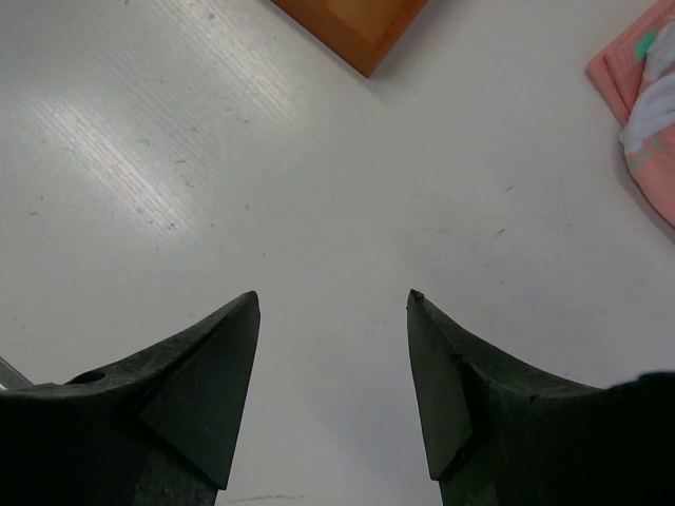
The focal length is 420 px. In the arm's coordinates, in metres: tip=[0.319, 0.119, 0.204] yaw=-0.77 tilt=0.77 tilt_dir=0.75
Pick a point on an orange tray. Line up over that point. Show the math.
Orange tray: at (360, 28)
Where the gripper would land: (330, 247)
Error right in the image ~ 0.022 m
Error up in the image ~ 0.159 m
Image right, in the arm's axes = (cos(yaw), sin(yaw)) = (cos(-0.77), sin(-0.77)) = (0.718, -0.696)
Image up, in the arm's axes = (-sin(yaw), cos(yaw)) = (0.696, 0.718)
Move = error right * image right + error up * image up = 0.022 * (0.718, -0.696) + 0.159 * (0.696, 0.718) = (0.126, 0.099) m
Target = tip + move = (0.319, 0.119) + (0.126, 0.099) = (0.445, 0.218) m
Length of the move = sqrt(0.126**2 + 0.099**2) = 0.160 m
Already lined up (within 0.02 m)? 0.160 >= 0.02, so no
